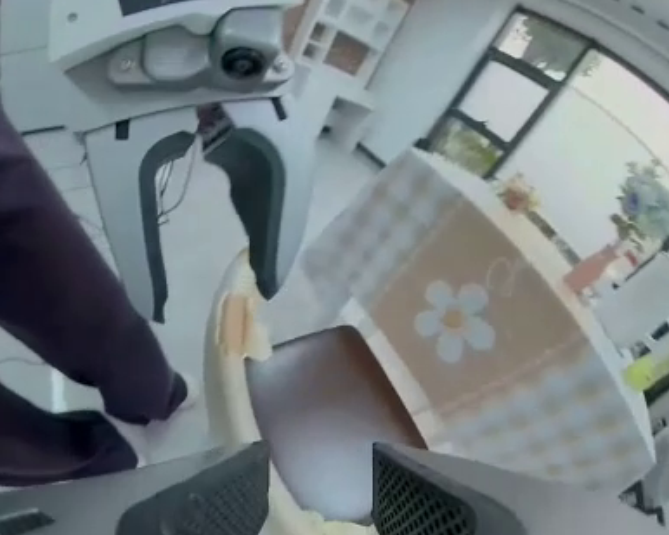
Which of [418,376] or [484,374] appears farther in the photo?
[418,376]

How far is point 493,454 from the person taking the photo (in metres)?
0.416

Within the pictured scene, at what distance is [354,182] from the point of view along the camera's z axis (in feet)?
8.511

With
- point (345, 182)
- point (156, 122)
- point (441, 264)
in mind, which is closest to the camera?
point (156, 122)

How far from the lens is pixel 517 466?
14.83 inches

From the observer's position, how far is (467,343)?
1.591 ft

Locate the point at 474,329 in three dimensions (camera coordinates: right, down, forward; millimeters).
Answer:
(278, 115, 474)

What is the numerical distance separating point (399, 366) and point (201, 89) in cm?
62.1

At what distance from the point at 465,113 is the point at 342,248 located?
306.7 cm

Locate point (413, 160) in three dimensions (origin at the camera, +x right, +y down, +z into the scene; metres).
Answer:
(0.165, -0.231, 0.544)

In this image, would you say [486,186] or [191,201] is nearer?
[486,186]

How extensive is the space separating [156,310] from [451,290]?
1.675 feet

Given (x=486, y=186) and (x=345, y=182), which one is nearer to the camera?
(x=486, y=186)

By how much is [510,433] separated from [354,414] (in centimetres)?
34.1

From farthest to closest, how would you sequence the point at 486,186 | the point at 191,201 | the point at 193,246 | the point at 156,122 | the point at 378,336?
the point at 191,201 → the point at 193,246 → the point at 486,186 → the point at 378,336 → the point at 156,122

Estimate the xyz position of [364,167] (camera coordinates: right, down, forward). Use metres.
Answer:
(0.359, -1.199, 3.102)

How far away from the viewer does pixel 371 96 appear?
11.192 feet

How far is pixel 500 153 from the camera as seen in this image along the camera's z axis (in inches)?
99.16

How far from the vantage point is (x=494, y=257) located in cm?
44.0

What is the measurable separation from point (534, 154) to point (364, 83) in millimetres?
2342

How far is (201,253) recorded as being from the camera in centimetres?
111.2

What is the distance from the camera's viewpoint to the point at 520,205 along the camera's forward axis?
0.703 meters

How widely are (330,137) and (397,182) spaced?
3.330 m
